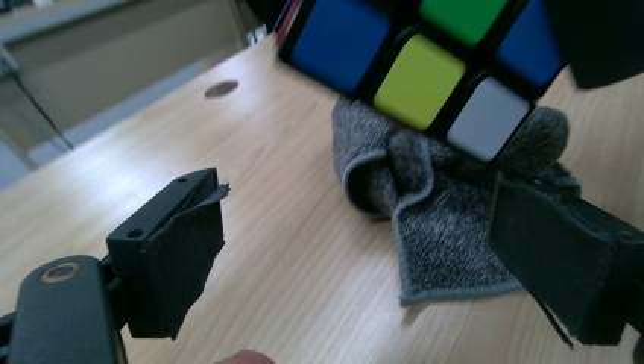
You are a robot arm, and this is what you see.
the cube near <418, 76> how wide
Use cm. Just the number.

1.8

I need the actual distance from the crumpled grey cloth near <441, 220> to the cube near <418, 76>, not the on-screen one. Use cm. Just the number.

11.1

